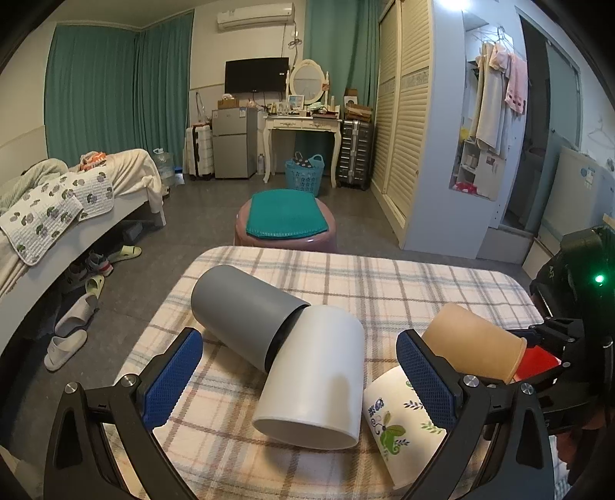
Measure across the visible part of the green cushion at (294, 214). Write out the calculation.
Real size ≈ 18.4 cm
Edge pixels: (249, 214), (321, 214)
Apparent size = 321 − 249 = 72 px
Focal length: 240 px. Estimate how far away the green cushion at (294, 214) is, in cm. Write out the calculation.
Distance = focal length × real size ÷ apparent size = 240 × 18.4 ÷ 72 = 61.3 cm
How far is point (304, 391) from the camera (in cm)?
12.4
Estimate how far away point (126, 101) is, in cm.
198.2
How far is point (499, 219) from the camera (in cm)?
116.4
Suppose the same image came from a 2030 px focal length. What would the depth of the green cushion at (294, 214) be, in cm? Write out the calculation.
Distance = focal length × real size ÷ apparent size = 2030 × 18.4 ÷ 72 = 518.8 cm
